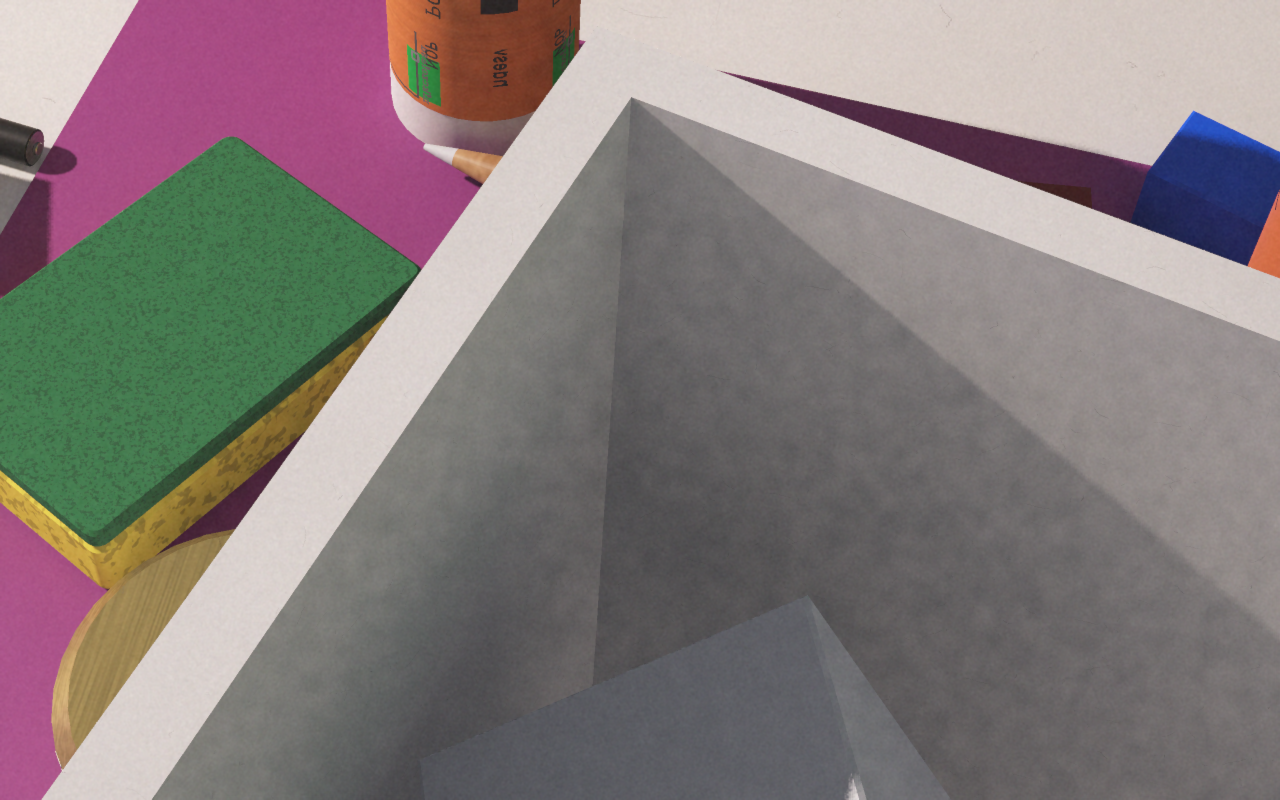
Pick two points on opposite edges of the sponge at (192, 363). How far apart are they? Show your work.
Physical size ≈ 7.4 cm
Opposite edges: (87, 237), (271, 458)
Size in the image = √((271 - 87)² + (458 - 237)²) = 288 px
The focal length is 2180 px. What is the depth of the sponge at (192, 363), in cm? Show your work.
Depth = focal length × physical size / size in the image = 2180 × 7.4 / 288 = 56.0 cm
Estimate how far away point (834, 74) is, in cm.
63.6
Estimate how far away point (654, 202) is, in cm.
33.1
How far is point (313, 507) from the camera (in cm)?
27.0
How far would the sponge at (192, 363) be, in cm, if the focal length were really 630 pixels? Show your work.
Depth = focal length × physical size / size in the image = 630 × 7.4 / 288 = 16.2 cm
